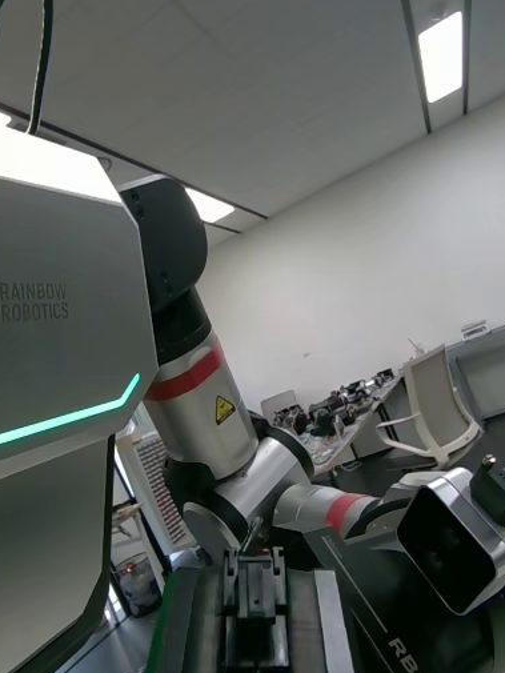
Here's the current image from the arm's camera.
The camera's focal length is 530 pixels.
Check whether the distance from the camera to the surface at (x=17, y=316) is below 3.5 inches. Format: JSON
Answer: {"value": false}
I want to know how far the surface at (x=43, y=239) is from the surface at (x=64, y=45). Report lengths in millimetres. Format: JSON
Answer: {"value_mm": 2360}
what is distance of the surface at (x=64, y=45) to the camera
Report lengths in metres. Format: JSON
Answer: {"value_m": 2.157}
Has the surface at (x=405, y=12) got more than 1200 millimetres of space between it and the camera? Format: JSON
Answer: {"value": true}
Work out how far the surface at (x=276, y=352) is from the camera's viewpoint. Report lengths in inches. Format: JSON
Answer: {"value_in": 207.1}
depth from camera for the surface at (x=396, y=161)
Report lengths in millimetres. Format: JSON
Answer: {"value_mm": 4610}
